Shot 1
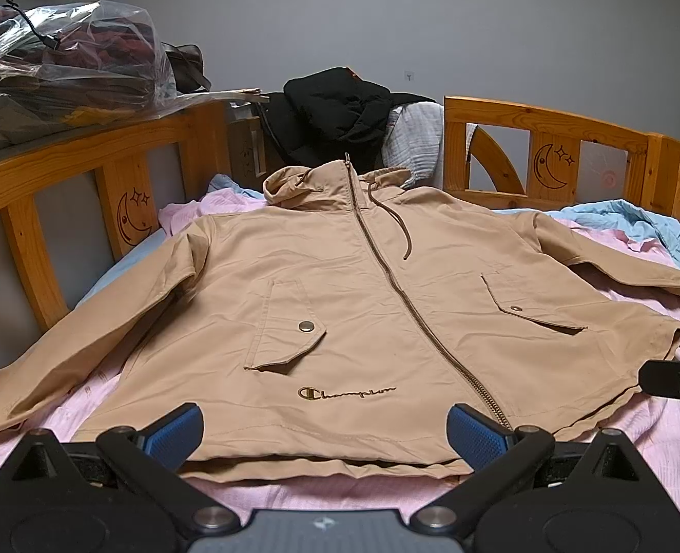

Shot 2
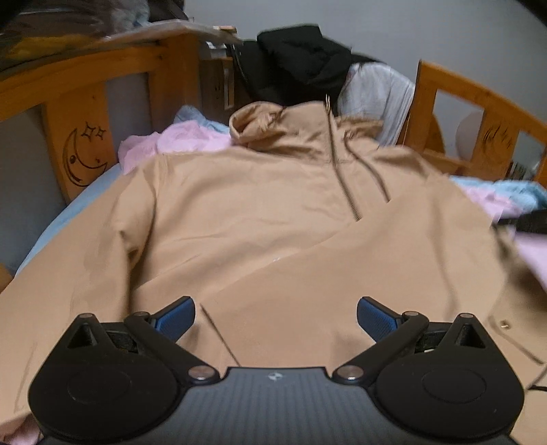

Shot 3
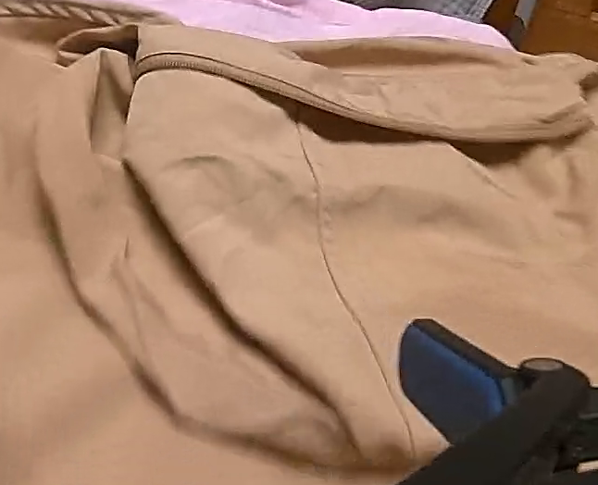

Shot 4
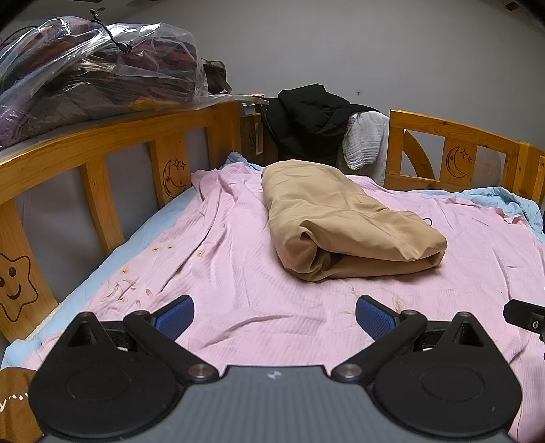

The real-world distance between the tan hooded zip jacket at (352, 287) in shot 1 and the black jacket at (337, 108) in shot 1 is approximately seven hundred four millimetres.
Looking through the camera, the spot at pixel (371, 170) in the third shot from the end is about three hundred fifty-two millimetres away.
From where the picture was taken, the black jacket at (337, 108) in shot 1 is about nine hundred seventy millimetres away.
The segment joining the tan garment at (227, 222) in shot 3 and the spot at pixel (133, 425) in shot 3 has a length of seventy-eight millimetres.
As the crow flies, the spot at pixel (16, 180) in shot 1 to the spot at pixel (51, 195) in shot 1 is seventy-three millimetres.
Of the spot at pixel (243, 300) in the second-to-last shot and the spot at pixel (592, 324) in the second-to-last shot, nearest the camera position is the spot at pixel (243, 300) in the second-to-last shot.
